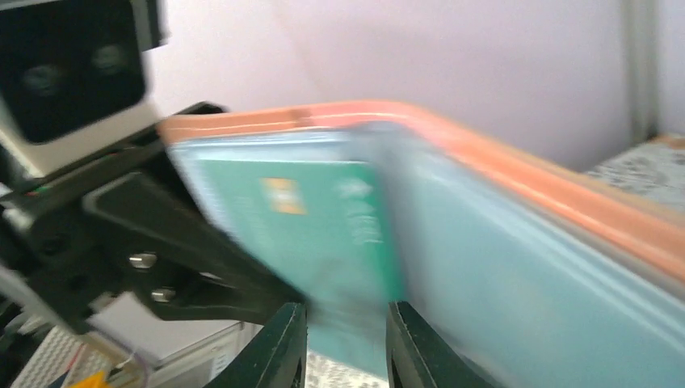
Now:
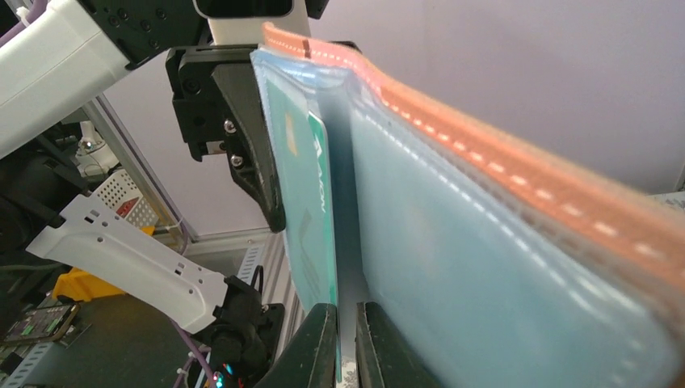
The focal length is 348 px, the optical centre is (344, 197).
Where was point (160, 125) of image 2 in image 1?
hidden
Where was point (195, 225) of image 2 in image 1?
[155, 349]
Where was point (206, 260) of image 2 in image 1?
[172, 385]
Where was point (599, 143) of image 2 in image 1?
[536, 127]
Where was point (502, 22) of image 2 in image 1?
[385, 43]
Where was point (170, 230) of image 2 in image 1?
[124, 367]
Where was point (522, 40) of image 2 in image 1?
[412, 53]
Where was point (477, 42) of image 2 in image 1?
[369, 70]
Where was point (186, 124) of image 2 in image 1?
moved
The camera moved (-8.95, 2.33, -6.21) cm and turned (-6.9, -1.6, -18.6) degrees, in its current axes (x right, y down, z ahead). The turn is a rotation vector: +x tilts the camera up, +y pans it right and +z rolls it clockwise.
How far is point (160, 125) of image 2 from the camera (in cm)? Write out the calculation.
Match in image 1: hidden, so can't triangulate
Depth by eye ≈ 64.3 cm
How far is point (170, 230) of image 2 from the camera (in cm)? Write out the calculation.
Match in image 1: (124, 367)
Lens distortion: small
Without the rotation = (124, 367) rotated by (6.9, 1.6, 18.6) degrees = (111, 244)
Parallax in x = 111 − 170 = -59 px
Pixels from centre = 111 − 344 = -233 px
Depth = (focal length × move right − pixels from centre × move ahead) / parallax = (348 × (-8.95) − (-233) × (-6.21)) / (-59) = (-3114.6 − 1446.93) / (-59) = -4561.53 / (-59) = 77.3 cm
